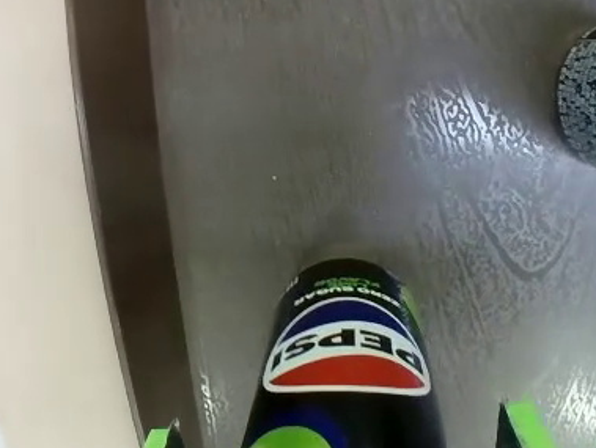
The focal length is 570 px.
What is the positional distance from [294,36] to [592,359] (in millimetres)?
174

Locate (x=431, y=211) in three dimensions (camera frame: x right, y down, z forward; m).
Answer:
(0.048, -0.005, 0.199)

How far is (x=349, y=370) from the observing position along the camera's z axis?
13.5cm

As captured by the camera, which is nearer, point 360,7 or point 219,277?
point 360,7

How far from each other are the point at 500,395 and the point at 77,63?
0.671 ft

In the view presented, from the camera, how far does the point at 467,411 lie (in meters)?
0.224

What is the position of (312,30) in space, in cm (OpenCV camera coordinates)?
(0.5, -6.5, 18.4)

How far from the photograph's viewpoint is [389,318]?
16.3cm

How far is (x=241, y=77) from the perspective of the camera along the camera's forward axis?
7.50 inches

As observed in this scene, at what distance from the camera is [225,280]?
8.40 inches

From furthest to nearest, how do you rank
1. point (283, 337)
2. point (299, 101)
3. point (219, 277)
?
point (219, 277) > point (299, 101) > point (283, 337)

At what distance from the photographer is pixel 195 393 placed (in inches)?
9.11

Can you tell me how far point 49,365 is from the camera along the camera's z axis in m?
0.234

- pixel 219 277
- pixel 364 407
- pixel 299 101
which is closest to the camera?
pixel 364 407

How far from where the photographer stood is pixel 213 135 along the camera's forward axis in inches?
7.76

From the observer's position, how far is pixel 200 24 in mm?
186

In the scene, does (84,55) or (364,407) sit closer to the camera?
(364,407)

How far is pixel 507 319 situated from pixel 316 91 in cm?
11.3

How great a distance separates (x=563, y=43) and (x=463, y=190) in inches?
2.55

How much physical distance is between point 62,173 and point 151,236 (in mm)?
45

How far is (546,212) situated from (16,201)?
20.5cm

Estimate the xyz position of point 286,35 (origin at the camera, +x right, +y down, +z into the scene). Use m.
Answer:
(-0.004, -0.064, 0.185)

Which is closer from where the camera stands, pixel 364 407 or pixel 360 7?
pixel 364 407
